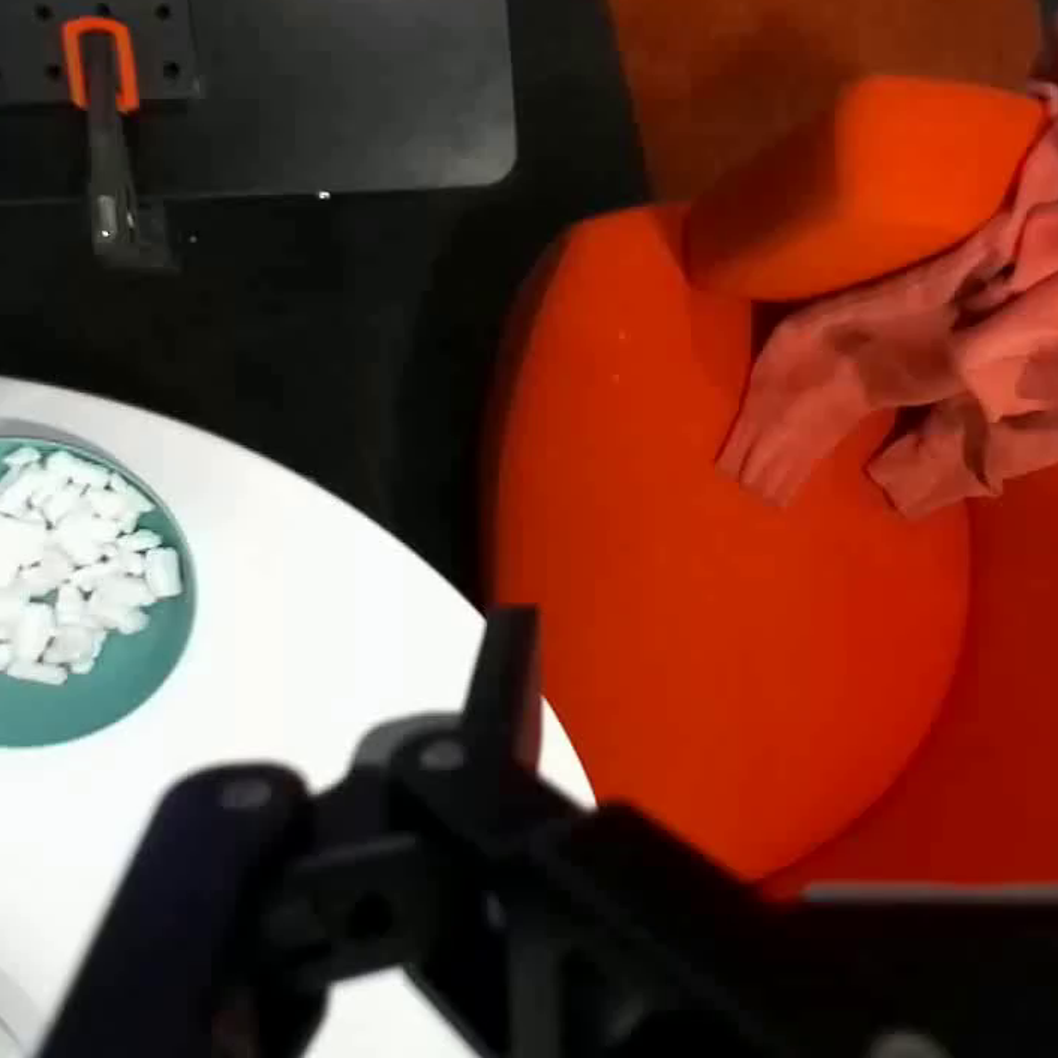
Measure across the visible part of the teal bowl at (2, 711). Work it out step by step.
True size ≈ 17.5 cm
Opposite edges: (11, 438), (11, 747)
Apparent size = 747 − 438 = 309 px
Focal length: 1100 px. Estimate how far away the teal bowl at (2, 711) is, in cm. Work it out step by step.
Depth = focal length × true size ÷ apparent size = 1100 × 17.5 ÷ 309 = 62.3 cm
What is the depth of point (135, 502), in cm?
64.6
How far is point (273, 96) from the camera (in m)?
0.565
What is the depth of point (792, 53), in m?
1.384
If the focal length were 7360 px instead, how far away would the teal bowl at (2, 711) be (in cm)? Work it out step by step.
Depth = focal length × true size ÷ apparent size = 7360 × 17.5 ÷ 309 = 416.8 cm
